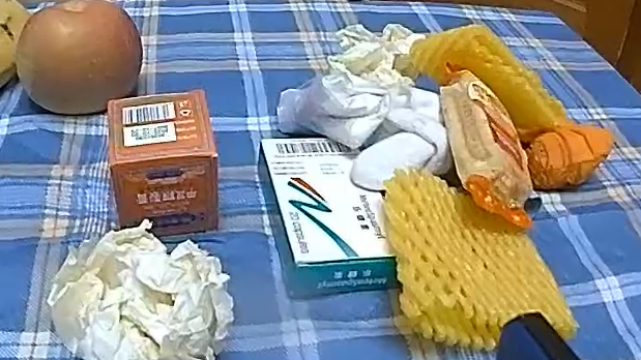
### Hey, quick question: would the orange box at column 165, row 155 be too wide for the gripper if the fingers open to 1.8 centimeters? (Y/N)
Y.

### To be horizontally centred in the wrist-camera photo, does the orange box at column 165, row 155 need to move right or left?
Right.

